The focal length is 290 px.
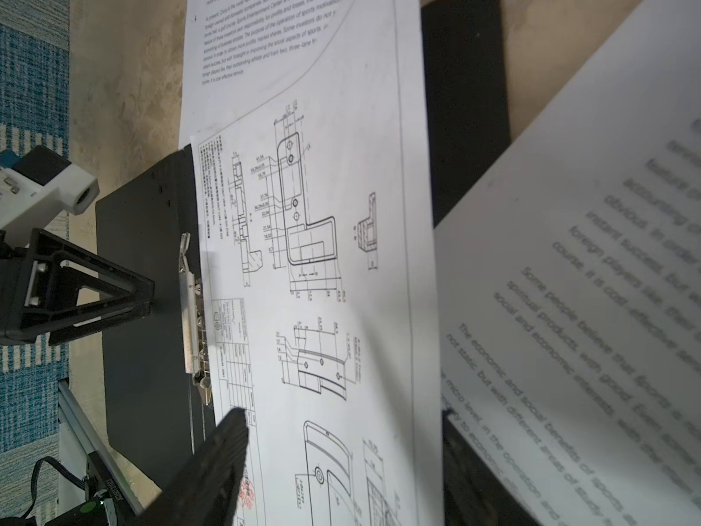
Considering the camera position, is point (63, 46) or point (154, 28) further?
point (63, 46)

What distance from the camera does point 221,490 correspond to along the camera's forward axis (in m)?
0.075

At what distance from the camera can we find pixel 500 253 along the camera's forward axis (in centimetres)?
12.0

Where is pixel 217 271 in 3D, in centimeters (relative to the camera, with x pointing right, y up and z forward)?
(-10.5, -0.6, 22.7)

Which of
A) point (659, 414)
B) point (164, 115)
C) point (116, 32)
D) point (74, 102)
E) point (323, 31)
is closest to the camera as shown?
point (659, 414)

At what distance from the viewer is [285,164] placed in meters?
0.179

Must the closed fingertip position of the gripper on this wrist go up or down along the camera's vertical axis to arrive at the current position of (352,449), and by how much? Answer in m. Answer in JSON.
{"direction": "down", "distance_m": 0.045}

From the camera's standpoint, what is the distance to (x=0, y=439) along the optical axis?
19.76 inches

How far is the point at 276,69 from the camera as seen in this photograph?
0.182 m

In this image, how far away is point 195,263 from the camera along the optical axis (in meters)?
0.244

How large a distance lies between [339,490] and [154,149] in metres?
0.321

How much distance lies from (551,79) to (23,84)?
2.430 feet

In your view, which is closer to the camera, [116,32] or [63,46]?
[116,32]

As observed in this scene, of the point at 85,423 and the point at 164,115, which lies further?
the point at 85,423

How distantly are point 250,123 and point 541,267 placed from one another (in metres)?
0.187

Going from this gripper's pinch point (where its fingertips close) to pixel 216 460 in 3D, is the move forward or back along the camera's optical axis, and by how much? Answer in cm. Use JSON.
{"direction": "back", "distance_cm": 2.4}

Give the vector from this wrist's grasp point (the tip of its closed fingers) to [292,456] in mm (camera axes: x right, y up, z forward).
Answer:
(-31, -65, 93)

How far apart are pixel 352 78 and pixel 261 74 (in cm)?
8.0

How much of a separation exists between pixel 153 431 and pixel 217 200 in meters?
0.252

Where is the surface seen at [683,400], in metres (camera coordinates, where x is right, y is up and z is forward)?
(0.101, -0.039, 0.096)

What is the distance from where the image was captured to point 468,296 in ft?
0.420

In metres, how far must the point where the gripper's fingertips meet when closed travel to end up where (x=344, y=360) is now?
0.065

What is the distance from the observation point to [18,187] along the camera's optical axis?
0.703 feet

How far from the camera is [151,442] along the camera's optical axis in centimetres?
30.8

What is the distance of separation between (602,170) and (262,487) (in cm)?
25.2

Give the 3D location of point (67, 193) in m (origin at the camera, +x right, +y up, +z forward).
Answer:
(-0.236, 0.054, 0.233)

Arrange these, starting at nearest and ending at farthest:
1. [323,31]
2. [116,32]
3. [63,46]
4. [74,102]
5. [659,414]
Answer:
[659,414] < [323,31] < [116,32] < [74,102] < [63,46]
